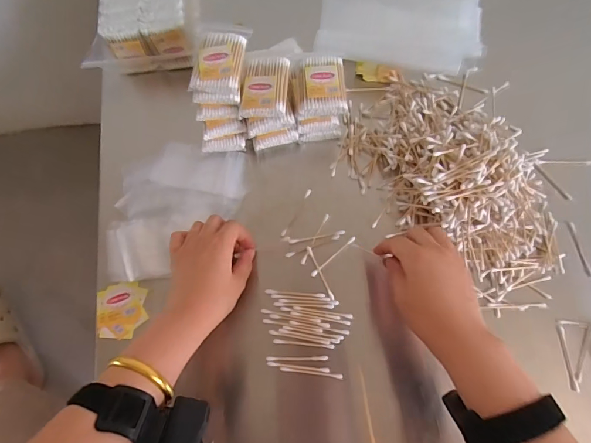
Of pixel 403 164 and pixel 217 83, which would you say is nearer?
pixel 217 83

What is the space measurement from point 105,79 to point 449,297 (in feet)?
1.742

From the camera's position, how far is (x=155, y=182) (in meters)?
0.517

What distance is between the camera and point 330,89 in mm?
460

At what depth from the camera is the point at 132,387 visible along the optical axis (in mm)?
314

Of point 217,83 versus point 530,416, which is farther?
point 217,83

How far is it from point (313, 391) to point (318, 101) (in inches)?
24.23

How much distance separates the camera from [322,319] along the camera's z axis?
1.533 ft

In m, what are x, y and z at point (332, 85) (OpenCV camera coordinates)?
(0.044, -0.160, 0.461)

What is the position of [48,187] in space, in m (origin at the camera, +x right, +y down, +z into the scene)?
(-0.615, -0.084, 0.976)

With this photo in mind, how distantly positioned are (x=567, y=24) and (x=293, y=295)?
2.014 ft

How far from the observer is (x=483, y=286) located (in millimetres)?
475

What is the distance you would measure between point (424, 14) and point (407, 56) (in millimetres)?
76

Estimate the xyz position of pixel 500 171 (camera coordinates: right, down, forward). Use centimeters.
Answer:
(23.2, -5.6, 44.3)

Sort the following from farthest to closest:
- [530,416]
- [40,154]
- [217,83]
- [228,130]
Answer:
[40,154] > [228,130] > [217,83] > [530,416]

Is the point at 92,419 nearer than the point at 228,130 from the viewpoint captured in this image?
Yes

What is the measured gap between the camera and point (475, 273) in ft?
1.561

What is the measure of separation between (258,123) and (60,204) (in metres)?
0.747

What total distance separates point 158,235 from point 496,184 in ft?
1.307

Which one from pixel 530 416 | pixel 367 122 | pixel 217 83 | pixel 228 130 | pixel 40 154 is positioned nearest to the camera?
pixel 530 416

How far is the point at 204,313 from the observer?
0.390 m

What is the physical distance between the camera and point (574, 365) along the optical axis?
1.482ft

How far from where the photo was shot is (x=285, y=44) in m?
0.529
